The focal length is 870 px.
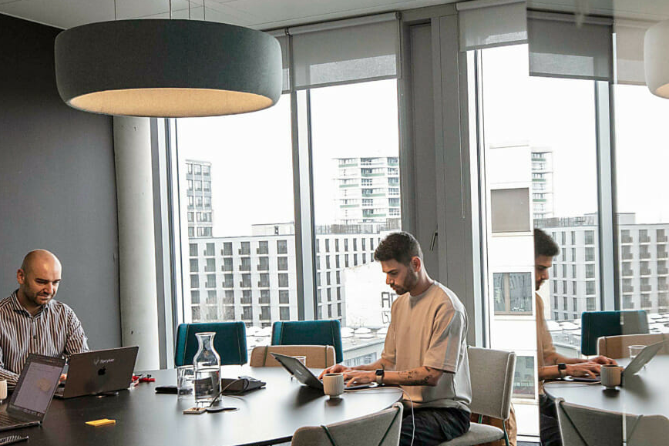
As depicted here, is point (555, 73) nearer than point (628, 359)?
No

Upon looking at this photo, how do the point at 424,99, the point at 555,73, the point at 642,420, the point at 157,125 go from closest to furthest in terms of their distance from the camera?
the point at 642,420, the point at 555,73, the point at 424,99, the point at 157,125

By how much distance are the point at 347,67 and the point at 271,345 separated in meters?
2.36

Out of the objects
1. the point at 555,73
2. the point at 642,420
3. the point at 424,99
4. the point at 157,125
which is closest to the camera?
the point at 642,420

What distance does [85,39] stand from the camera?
3300 millimetres

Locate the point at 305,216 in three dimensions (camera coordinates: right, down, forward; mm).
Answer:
(-201, -40, 6641)

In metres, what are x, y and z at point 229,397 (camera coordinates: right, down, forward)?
(-0.41, 0.70, 3.52)

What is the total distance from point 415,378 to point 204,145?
13.0 feet

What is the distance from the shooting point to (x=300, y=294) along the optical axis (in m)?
6.74

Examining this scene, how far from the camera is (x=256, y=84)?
133 inches

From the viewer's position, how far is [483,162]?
5995mm

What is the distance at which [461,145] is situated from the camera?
5993mm

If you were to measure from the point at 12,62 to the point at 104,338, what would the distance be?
80.3 inches

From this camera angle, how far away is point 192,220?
7349 mm

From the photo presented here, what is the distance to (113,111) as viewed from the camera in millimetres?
3821

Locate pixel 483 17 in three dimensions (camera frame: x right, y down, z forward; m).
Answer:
(1.02, -1.39, 5.91)

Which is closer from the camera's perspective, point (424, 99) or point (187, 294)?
point (424, 99)

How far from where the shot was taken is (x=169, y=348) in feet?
23.8

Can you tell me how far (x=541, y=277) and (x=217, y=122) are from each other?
632 centimetres

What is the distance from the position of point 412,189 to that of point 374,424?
3.64 metres

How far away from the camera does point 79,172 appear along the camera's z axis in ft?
21.9

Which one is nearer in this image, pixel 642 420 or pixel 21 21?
pixel 642 420

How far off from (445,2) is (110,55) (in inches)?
130
